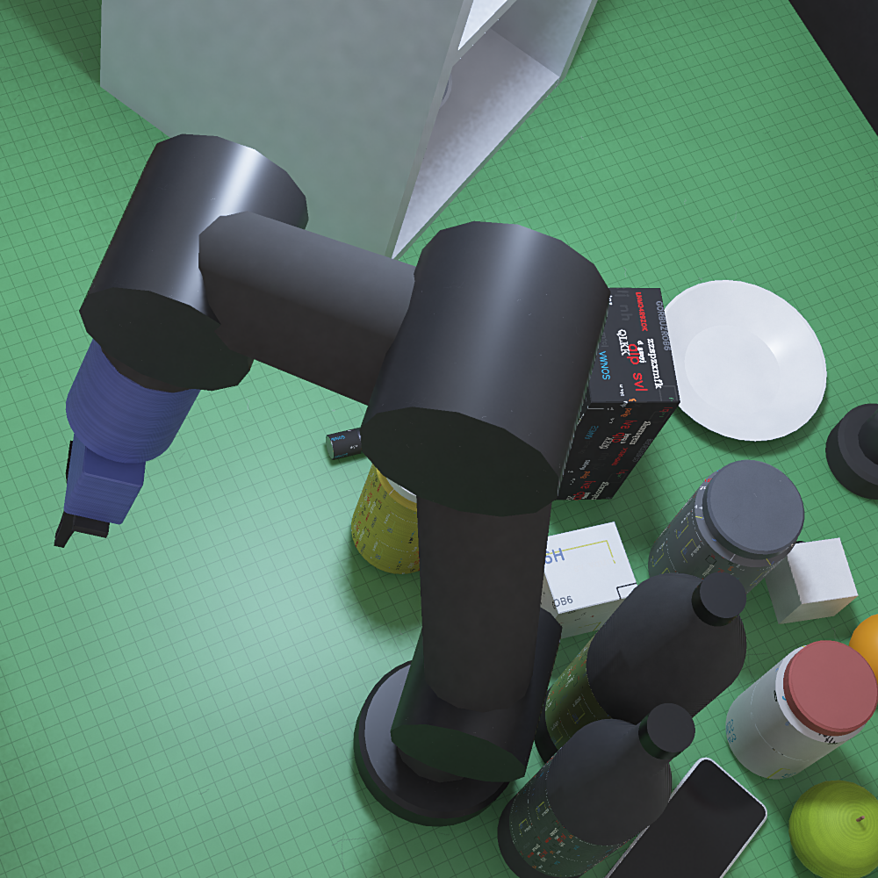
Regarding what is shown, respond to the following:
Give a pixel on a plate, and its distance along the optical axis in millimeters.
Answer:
(744, 360), 1484 millimeters

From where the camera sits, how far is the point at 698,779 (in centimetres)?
130.7

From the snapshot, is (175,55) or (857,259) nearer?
(175,55)

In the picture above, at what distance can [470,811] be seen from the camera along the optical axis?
4.059ft

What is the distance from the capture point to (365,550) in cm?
132.3

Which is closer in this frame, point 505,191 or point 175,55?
point 175,55

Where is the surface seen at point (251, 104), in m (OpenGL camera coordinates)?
(-0.150, 0.268, -1.359)

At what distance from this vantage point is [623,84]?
1.595 m

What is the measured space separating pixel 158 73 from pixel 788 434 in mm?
609

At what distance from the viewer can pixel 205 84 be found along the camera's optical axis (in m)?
1.378

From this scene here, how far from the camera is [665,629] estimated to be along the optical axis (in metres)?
1.070

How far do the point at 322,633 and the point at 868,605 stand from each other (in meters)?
0.458

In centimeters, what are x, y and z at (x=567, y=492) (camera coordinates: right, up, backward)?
(10.5, -4.3, -138.1)

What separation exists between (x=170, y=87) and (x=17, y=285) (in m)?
0.209

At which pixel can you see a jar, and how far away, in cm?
(732, 525), 125.2 cm

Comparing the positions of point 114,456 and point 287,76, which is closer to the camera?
point 114,456

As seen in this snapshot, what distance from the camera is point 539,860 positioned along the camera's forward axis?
1202 millimetres

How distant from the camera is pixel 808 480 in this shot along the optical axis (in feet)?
4.754

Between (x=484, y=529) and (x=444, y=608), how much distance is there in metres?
0.120
